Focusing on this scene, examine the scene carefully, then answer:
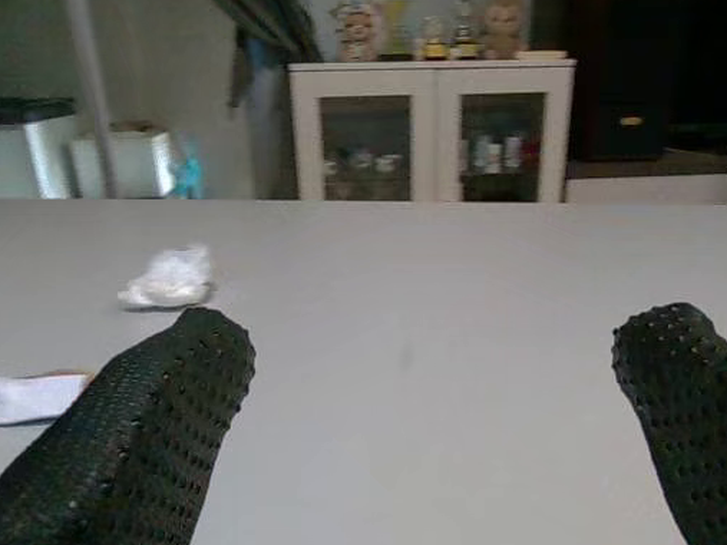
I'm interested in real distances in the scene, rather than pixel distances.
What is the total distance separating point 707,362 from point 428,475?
19.7 centimetres

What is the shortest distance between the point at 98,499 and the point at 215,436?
0.03m

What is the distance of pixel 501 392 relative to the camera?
31.6cm

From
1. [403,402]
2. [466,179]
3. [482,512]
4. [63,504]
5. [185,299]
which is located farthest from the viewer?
[466,179]

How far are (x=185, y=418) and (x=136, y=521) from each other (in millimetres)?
16

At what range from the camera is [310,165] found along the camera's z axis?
1412 mm

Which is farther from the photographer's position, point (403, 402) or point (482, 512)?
point (403, 402)

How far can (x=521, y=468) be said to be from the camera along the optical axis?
258mm

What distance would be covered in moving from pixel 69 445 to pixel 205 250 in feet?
1.38

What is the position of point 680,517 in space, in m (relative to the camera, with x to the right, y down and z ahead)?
(0.046, 0.036, 0.082)

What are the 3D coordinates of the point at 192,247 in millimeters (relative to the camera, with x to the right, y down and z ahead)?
(-135, -20, 469)

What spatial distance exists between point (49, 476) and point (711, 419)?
0.264ft

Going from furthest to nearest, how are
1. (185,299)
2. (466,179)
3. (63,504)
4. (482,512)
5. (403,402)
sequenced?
(466,179)
(185,299)
(403,402)
(482,512)
(63,504)

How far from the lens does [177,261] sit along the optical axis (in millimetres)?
448

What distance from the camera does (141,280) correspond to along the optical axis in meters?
0.44

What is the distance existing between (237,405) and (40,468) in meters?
0.04

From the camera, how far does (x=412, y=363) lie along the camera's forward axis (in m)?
0.35

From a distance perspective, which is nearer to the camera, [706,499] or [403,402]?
[706,499]

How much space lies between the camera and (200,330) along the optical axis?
0.09m

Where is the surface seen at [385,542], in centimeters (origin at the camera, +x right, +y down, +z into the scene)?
(0.8, 10.4, 22.2)

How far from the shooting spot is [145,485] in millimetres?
67

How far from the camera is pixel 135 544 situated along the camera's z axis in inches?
2.54
